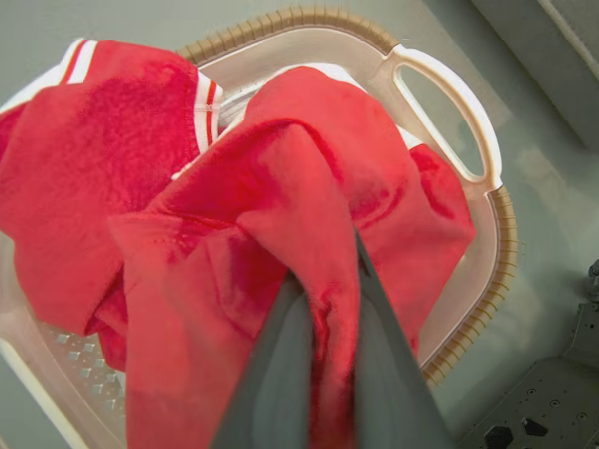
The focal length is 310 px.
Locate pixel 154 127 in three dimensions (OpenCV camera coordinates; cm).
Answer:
(-8.1, -5.4, 17.3)

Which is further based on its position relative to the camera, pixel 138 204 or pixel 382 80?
pixel 382 80

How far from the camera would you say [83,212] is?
0.154 metres

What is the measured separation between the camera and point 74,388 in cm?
18.4

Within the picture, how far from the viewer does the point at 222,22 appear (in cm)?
33.6

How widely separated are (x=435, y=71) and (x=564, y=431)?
0.303m

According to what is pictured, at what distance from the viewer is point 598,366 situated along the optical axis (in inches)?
10.70

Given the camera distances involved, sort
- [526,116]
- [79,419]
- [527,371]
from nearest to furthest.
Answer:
1. [79,419]
2. [527,371]
3. [526,116]

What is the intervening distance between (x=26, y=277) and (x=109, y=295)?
0.040 meters

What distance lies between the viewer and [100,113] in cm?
15.2

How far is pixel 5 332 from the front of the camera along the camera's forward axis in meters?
0.163

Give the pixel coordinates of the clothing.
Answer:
(273, 199)

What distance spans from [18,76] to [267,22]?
290mm

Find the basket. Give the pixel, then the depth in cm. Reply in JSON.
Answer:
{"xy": [485, 187], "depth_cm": 19.7}

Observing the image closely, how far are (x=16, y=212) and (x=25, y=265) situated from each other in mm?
31

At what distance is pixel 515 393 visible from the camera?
11.62 inches

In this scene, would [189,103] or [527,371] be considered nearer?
[189,103]

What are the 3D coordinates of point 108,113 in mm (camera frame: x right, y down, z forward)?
(-95, -56, 155)

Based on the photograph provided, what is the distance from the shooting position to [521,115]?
0.380 m
